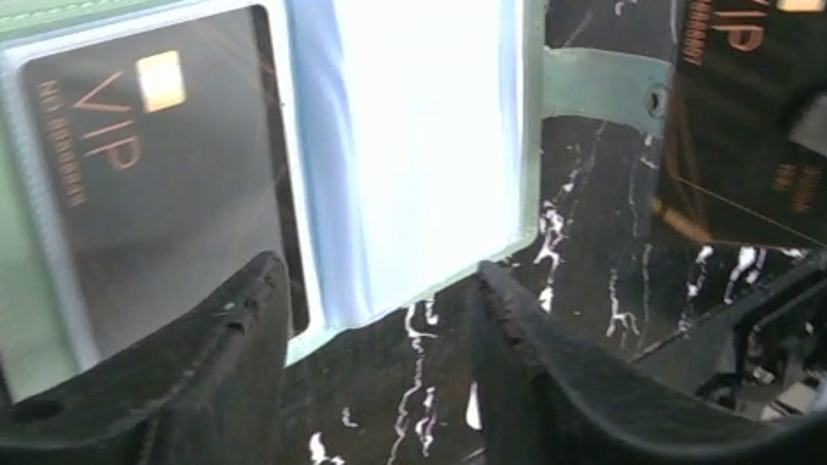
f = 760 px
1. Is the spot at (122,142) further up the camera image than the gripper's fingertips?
yes
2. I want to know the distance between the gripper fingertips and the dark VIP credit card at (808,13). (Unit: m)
0.113
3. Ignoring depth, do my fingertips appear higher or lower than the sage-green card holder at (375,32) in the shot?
lower
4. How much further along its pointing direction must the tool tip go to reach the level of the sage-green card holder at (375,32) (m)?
0.059
